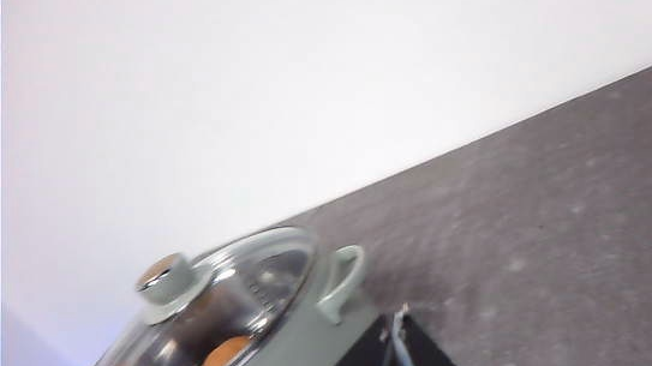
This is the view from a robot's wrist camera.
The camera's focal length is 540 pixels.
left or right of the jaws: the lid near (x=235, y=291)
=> left
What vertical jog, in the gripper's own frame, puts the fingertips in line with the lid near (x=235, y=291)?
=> down by 18.1 cm
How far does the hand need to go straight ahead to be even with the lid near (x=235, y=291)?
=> 35.5 cm
